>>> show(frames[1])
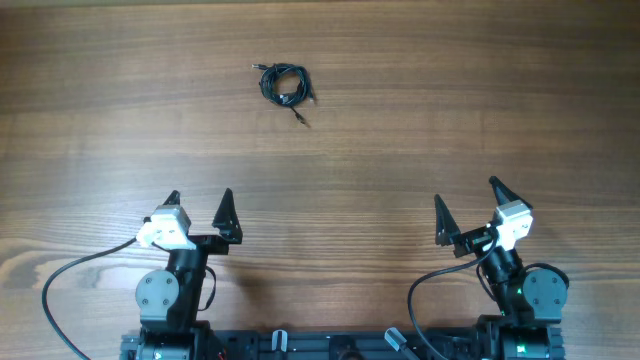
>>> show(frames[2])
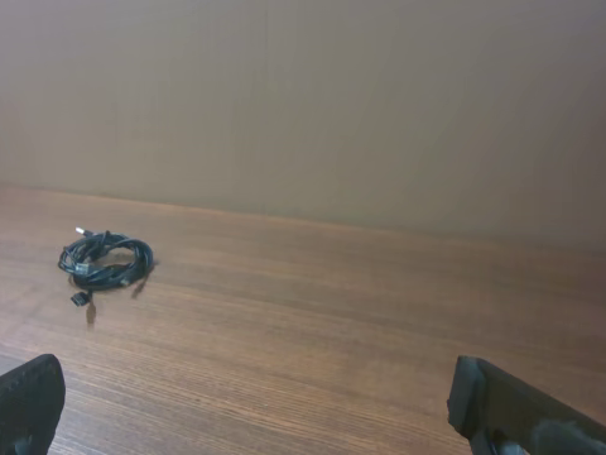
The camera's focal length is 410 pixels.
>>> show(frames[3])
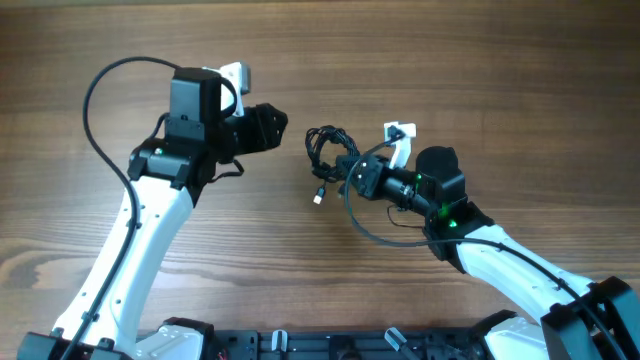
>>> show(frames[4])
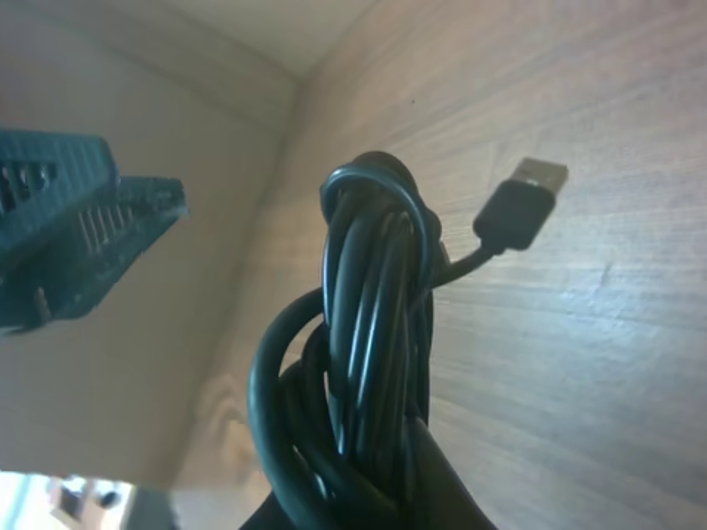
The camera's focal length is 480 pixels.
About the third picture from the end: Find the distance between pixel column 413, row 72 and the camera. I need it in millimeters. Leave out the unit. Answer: 548
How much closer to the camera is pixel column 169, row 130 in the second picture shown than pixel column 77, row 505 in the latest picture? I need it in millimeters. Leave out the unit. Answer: 1156
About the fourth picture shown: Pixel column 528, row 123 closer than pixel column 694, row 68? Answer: No.
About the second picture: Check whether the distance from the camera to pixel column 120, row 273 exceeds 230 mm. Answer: Yes.
